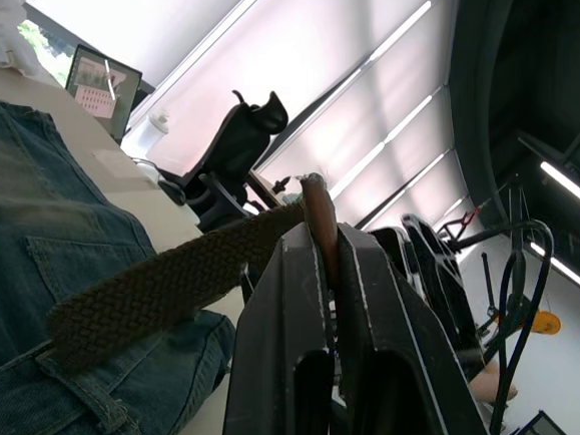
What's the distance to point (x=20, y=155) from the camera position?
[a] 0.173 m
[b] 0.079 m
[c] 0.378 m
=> [c]
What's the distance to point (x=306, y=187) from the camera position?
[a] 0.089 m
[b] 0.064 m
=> [a]
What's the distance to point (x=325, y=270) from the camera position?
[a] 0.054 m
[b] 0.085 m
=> [b]
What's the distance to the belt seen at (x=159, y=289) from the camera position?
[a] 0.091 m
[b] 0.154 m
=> [b]
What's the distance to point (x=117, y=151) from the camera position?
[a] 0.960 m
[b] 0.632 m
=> [b]
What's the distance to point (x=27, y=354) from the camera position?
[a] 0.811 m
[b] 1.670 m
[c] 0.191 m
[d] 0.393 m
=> [c]
